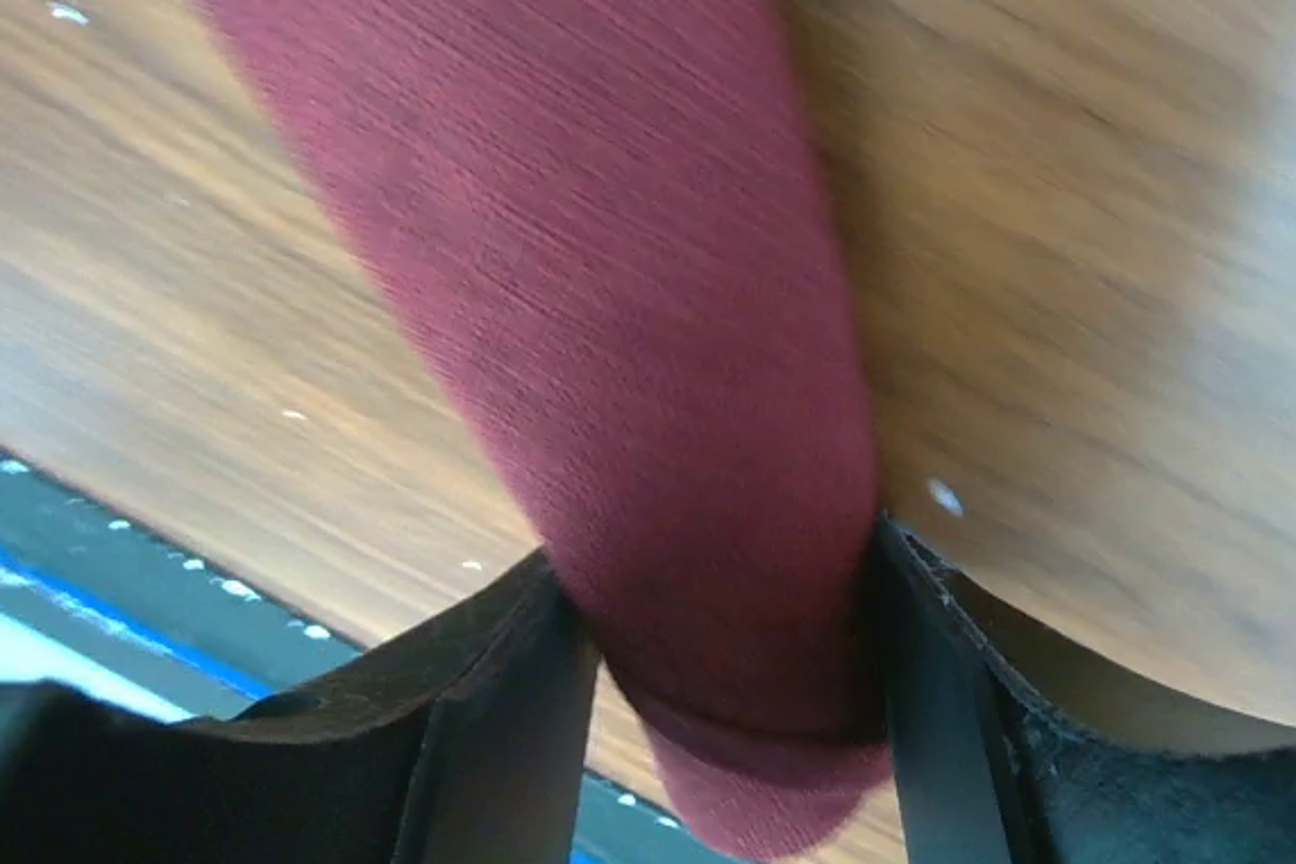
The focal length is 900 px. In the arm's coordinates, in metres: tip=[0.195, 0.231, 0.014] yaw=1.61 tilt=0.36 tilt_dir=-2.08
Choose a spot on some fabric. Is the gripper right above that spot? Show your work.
Fabric: pixel (523, 75)
Where the gripper would land: (736, 538)
Offset right in the picture ~ -0.016 m
Offset up in the picture ~ 0.080 m
Picture right, in the arm's axes = (cos(yaw), sin(yaw)) = (cos(1.61), sin(1.61)) = (-0.039, 0.999)
Picture up, in the arm's axes = (-sin(yaw), cos(yaw)) = (-0.999, -0.039)
Move = offset right * picture right + offset up * picture up = -0.016 * (-0.039, 0.999) + 0.080 * (-0.999, -0.039) = (-0.079, -0.019) m
New position = tip + move = (0.195, 0.231) + (-0.079, -0.019) = (0.116, 0.212) m
Length of the move = sqrt((-0.079)**2 + (-0.019)**2) = 0.081 m
Lined up (within 0.02 m)? 0.081 >= 0.02, so no
